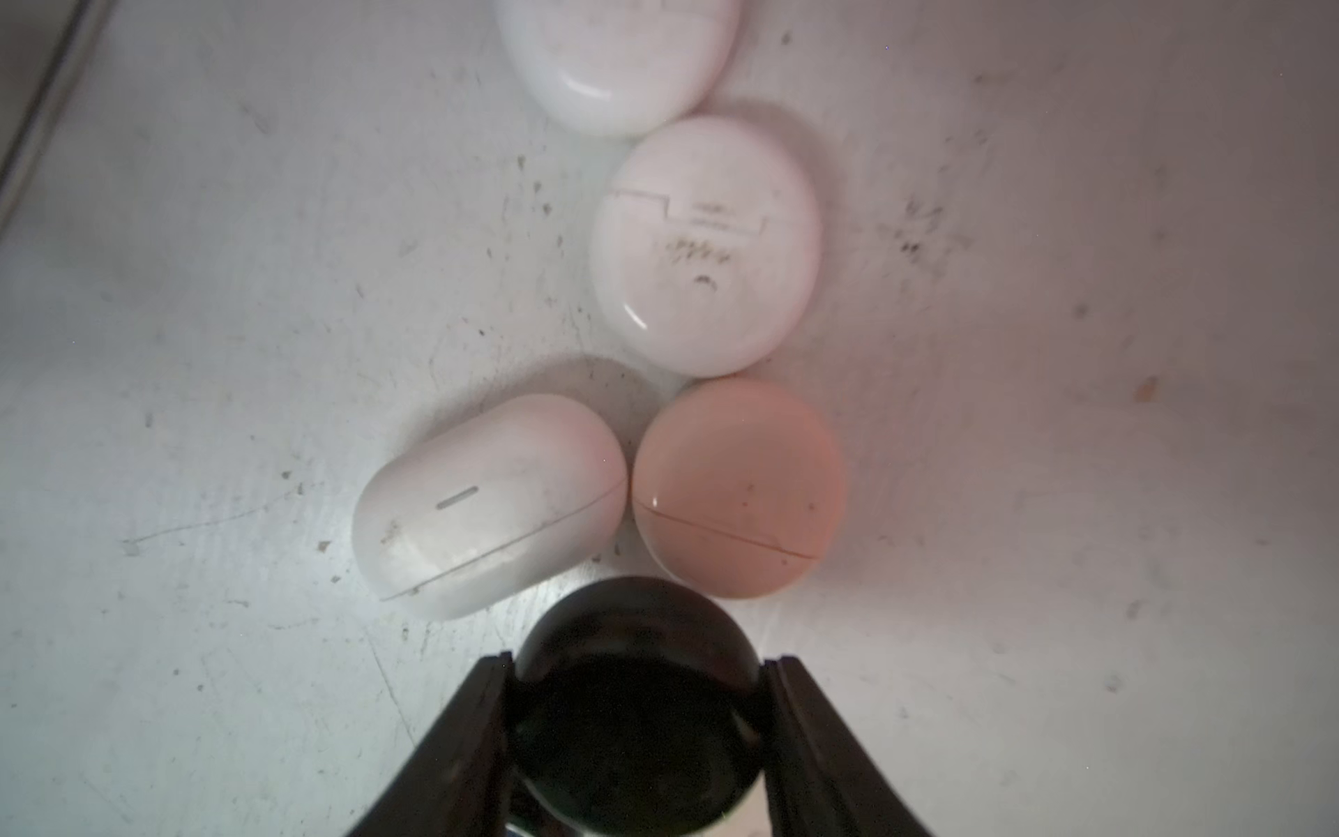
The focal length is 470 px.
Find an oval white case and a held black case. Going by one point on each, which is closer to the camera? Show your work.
Oval white case: pixel (489, 507), depth ~ 10.2 cm
Held black case: pixel (638, 732), depth ~ 7.5 cm
Depths: 7.5 < 10.2
Closer: held black case
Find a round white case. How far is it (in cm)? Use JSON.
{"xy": [706, 245], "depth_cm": 9.3}
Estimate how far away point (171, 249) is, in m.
0.115
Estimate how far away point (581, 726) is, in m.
0.075
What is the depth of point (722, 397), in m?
0.103
